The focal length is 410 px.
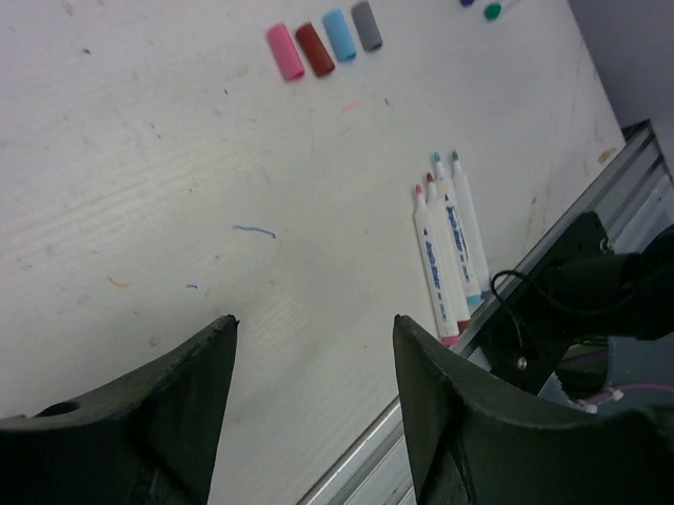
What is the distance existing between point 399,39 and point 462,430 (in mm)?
295

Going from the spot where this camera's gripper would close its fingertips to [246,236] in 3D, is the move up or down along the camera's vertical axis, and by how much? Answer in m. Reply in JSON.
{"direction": "up", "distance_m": 0.035}

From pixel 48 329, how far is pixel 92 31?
0.14 metres

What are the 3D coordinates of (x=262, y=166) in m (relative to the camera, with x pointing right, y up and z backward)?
(-0.045, 0.050, -0.231)

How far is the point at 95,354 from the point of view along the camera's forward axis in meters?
0.18

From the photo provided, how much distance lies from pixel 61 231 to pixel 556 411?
0.647 ft

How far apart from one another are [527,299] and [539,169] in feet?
0.42

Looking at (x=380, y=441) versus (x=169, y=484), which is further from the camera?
(x=380, y=441)

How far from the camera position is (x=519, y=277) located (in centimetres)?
32.7

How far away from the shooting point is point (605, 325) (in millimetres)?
291

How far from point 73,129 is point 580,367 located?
1.338 ft

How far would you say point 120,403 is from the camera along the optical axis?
0.07 metres

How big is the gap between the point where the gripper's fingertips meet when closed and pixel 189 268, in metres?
0.09

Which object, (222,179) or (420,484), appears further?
(222,179)

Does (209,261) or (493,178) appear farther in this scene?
(493,178)

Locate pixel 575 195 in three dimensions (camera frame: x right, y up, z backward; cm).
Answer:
(22.6, 5.9, -39.8)

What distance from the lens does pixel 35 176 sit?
175 millimetres

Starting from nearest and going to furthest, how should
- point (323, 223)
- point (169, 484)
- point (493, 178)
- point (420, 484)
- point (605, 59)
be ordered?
1. point (169, 484)
2. point (420, 484)
3. point (323, 223)
4. point (493, 178)
5. point (605, 59)

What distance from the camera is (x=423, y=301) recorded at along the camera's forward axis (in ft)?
0.92

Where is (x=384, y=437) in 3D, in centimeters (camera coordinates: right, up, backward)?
(2.5, -11.1, -25.0)

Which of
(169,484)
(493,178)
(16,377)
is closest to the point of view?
(169,484)

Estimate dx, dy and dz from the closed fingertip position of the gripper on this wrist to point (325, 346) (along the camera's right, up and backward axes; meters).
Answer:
(-0.002, -0.028, -0.090)

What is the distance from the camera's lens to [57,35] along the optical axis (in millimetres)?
186

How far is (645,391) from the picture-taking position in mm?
403

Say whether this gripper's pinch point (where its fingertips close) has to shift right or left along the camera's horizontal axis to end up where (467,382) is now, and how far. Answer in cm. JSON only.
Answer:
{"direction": "right", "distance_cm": 3.4}

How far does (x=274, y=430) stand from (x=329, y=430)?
1.33 inches

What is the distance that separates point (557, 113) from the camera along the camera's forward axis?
0.40m
